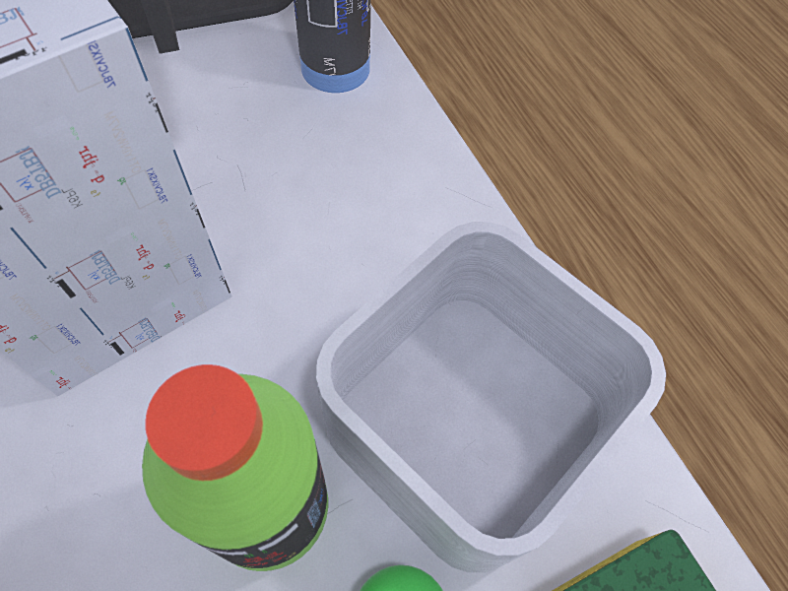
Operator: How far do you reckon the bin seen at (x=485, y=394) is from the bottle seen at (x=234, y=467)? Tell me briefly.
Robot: It's about 171 mm.
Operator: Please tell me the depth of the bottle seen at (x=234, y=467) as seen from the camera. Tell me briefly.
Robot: Looks like 180 mm.
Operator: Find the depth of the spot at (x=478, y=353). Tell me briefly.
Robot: Estimated at 336 mm.
